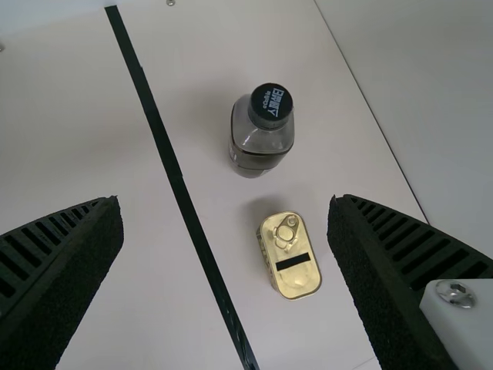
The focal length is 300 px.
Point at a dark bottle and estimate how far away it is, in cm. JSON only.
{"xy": [263, 122], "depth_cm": 27.2}
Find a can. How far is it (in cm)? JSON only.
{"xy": [283, 238], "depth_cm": 36.5}
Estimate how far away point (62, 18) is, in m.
0.45
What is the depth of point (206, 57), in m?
0.46
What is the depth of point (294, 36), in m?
0.48
